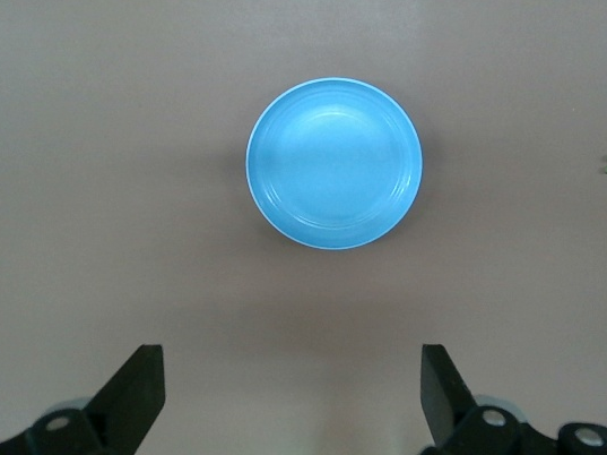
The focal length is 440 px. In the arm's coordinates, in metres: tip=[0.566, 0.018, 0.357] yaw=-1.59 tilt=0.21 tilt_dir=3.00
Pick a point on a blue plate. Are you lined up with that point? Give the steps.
Blue plate: pixel (335, 164)
Where the gripper would land: (319, 152)
Offset right in the image ≈ 0.018 m
Offset up in the image ≈ -0.015 m
Image right, in the arm's axes = (cos(yaw), sin(yaw)) = (cos(-1.59), sin(-1.59)) = (-0.019, -1.000)
Image up, in the arm's axes = (-sin(yaw), cos(yaw)) = (1.000, -0.019)
Move = offset right × image right + offset up × image up = 0.018 × (-0.019, -1.000) + (-0.015) × (1.000, -0.019) = (-0.015, -0.018) m
New position = tip + move = (0.566, 0.018) + (-0.015, -0.018) = (0.551, 0.000) m
Length of the move = √((-0.015)² + (-0.018)²) = 0.023 m
Lined up (within 0.02 m)? 0.023 ≥ 0.02, so no
